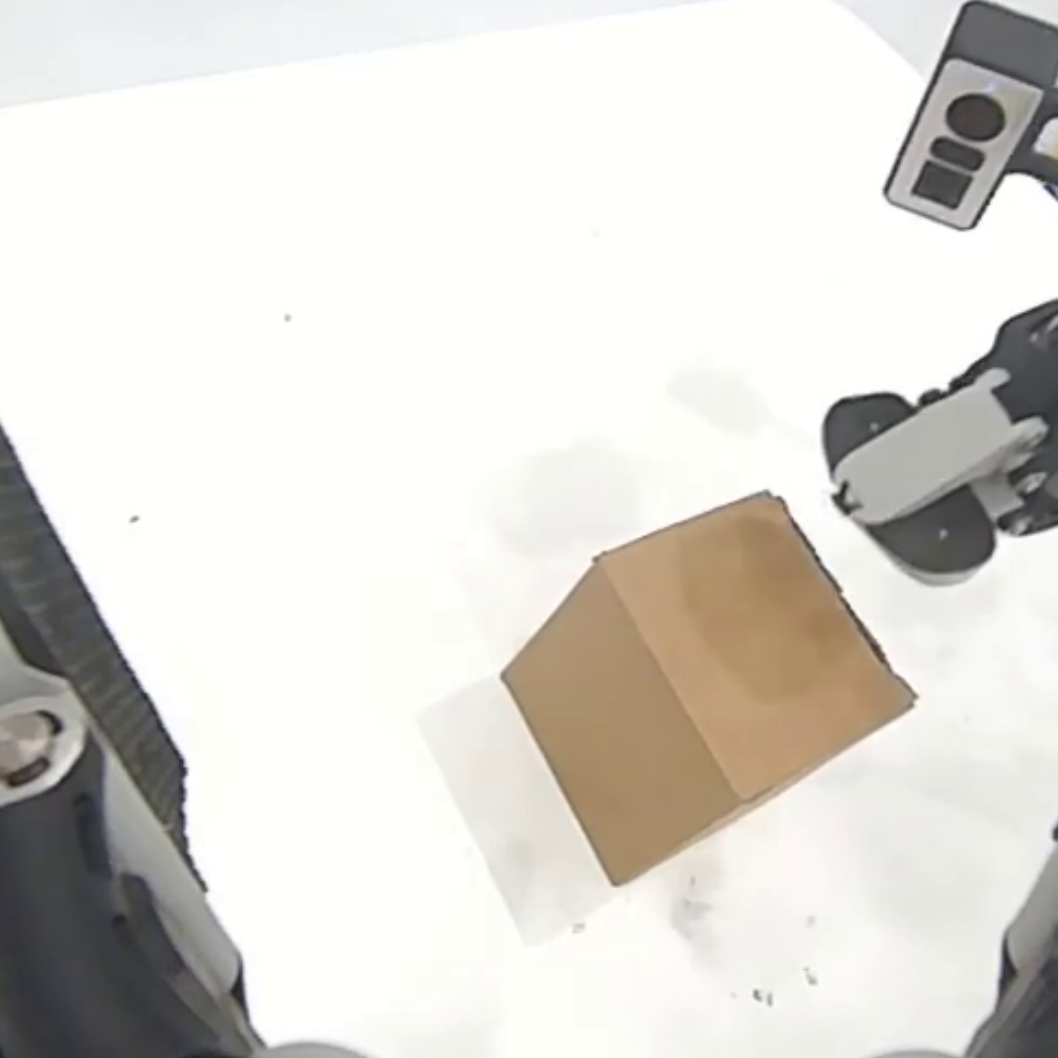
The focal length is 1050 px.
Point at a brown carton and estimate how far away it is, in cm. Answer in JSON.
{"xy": [704, 663], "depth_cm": 30.2}
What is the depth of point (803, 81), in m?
0.72
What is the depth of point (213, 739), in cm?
30.7
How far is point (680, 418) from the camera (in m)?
0.47
